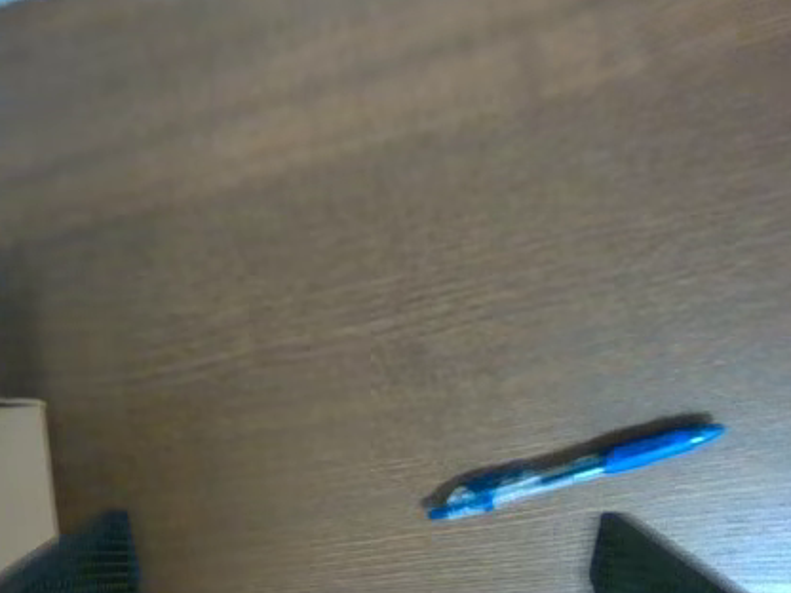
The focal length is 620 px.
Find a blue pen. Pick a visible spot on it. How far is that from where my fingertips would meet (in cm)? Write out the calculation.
Where the fingertips would meet: at (363, 538), depth ≈ 9.5 cm
Blue pen: at (499, 487), depth ≈ 30.5 cm
Ahead = object depth − fingertip depth = 30.5 − 9.5 = 21.0 cm
Right of the fingertips ≈ 6.6 cm
Down from the fingertips ≈ 5.2 cm
Total distance = √(ahead² + right² + down²) = √(21.0² + 6.6² + 5.2²) = 22.6 cm
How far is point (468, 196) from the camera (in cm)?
31.7
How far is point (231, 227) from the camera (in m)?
0.341
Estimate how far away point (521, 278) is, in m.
0.311
